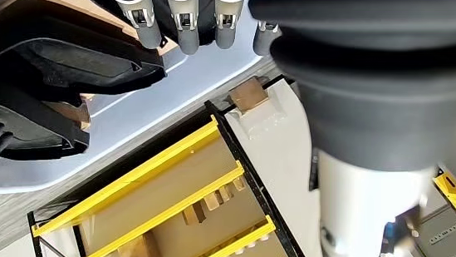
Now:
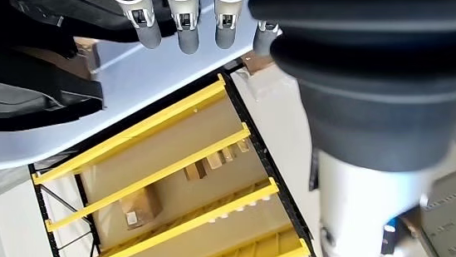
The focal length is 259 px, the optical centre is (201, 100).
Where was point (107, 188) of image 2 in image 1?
[106, 238]
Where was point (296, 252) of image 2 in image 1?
out of view
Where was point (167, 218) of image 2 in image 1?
out of view
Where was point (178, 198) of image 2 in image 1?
[177, 245]
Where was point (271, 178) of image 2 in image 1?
[267, 216]
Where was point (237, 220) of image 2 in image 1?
out of view
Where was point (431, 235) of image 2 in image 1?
out of view
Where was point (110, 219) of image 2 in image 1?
out of view
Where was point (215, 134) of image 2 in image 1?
[212, 175]
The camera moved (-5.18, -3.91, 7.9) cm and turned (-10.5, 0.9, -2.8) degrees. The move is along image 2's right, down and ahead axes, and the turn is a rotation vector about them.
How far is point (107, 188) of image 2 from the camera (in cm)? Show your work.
In image 1: (106, 238)
Lens distortion: small
With the camera's turn undone = (106, 238) rotated by (10.5, -0.9, 2.8) degrees = (103, 178)
Disparity in y = 178 − 188 = -10 px
Pixels from centre = 178 − 100 = 78 px
Depth = (focal length × move down − pixels from centre × move ahead) ÷ disparity = (259 × (-3.91) − 78 × 7.9) ÷ (-10) = (-1012.69 − 616.2) ÷ (-10) = -1628.89 ÷ (-10) = 162.9 cm
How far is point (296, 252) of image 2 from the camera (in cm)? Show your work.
In image 1: out of view, so can't triangulate
Depth ≈ 100.2 cm
